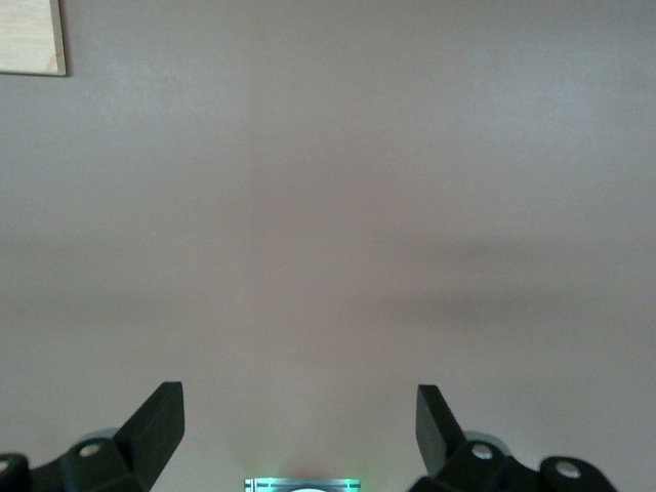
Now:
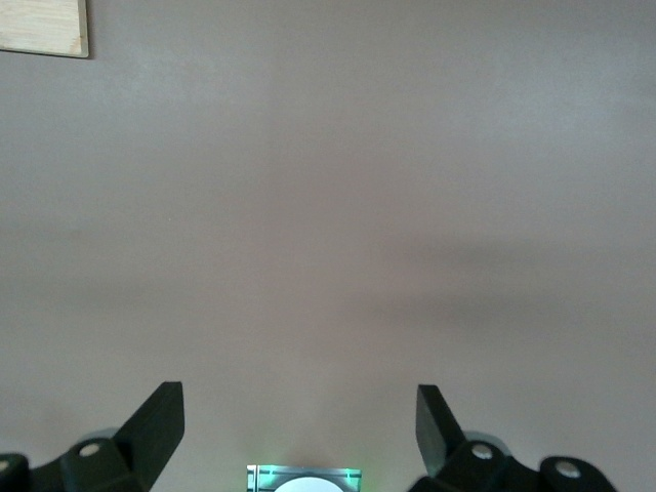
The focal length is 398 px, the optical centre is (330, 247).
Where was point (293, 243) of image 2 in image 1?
[280, 252]
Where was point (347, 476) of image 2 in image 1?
[347, 486]
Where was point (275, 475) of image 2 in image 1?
[273, 487]
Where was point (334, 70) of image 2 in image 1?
[313, 77]
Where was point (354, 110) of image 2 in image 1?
[334, 116]
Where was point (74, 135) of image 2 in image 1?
[55, 153]
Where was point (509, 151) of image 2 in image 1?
[494, 150]
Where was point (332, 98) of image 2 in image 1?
[312, 106]
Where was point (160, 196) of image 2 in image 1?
[144, 210]
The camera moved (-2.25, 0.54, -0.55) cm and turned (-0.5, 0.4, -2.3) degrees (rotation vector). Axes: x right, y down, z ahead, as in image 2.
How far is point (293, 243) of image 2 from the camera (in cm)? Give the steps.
In image 1: (280, 252)
Lens distortion: small
With the camera's turn undone = (280, 252) rotated by (0.5, -0.4, 2.3) degrees = (277, 246)
Parallax in x = 277 - 293 = -16 px
Pixels from centre = 277 - 330 = -53 px
Depth = (focal length · move right - pixels from centre · move ahead) / parallax = (398 · (-2.25) - (-53) · (-0.55)) / (-16) = (-895.5 - 29.15) / (-16) = -924.65 / (-16) = 57.8 cm
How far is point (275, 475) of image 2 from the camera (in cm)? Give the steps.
In image 1: (273, 487)
Lens distortion: small
With the camera's turn undone = (273, 487) rotated by (0.5, -0.4, 2.3) degrees = (261, 480)
Parallax in x = 261 - 275 = -14 px
Pixels from centre = 261 - 330 = -69 px
Depth = (focal length · move right - pixels from centre · move ahead) / parallax = (398 · (-2.25) - (-69) · (-0.55)) / (-14) = (-895.5 - 37.95) / (-14) = -933.45 / (-14) = 66.7 cm
